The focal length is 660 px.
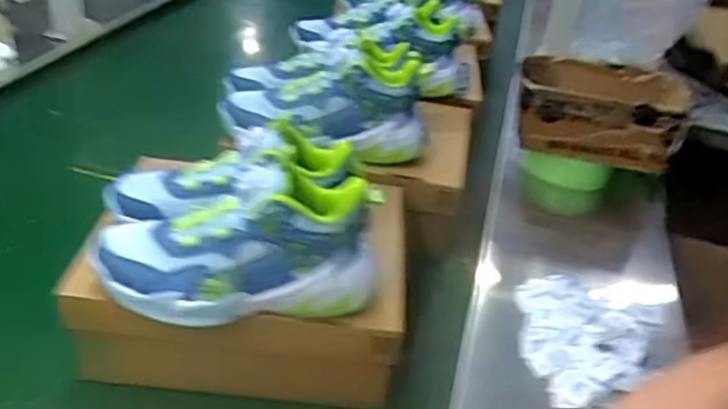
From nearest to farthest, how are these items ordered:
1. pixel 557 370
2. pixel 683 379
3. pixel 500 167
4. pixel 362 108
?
pixel 683 379, pixel 557 370, pixel 362 108, pixel 500 167

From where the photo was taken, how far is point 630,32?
1.131 m

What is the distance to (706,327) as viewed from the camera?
118.0 centimetres

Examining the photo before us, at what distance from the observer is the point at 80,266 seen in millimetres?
571

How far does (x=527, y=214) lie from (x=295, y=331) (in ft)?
1.774

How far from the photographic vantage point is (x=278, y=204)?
1.709ft

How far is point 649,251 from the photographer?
0.967 meters

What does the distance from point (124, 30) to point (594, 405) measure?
1236 mm

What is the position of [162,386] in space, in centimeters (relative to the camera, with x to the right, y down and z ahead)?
(-19.3, 17.4, 63.0)

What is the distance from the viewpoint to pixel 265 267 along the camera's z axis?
54.0cm

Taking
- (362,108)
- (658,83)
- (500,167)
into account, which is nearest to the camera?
(362,108)

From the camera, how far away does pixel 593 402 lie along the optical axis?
63.1cm

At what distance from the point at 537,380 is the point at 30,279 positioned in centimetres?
58.7

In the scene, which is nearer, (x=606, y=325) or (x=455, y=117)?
(x=606, y=325)

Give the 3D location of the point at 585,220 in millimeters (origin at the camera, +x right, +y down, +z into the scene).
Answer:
(342, 25, 1014)

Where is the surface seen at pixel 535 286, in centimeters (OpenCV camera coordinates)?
(20.2, 9.7, 77.7)

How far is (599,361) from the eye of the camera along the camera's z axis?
68.0 cm

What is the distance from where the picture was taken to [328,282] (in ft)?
1.828

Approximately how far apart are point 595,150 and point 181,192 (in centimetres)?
62.6

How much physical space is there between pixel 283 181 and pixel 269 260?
67 millimetres

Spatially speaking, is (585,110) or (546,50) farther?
(546,50)

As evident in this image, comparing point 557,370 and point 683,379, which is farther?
point 557,370

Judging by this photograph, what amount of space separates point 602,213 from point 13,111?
94.0 centimetres
